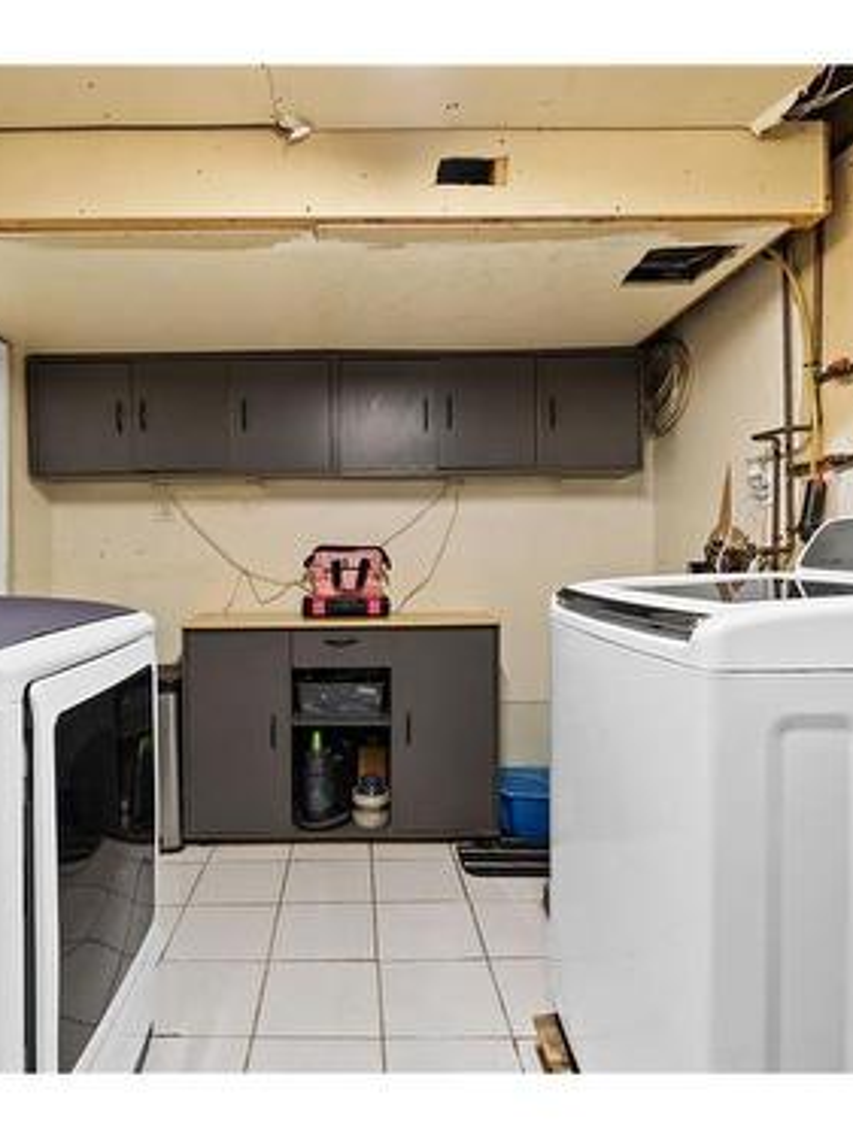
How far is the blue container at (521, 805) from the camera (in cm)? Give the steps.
Edge pixels: (525, 766), (525, 841)
Real span ~ 29.9 cm
Span in pixels = 841 - 766 = 75 px
Focal length ~ 790 px
Depth = focal length * real span / span in pixels = 790 * 29.9 / 75 = 314.9 cm
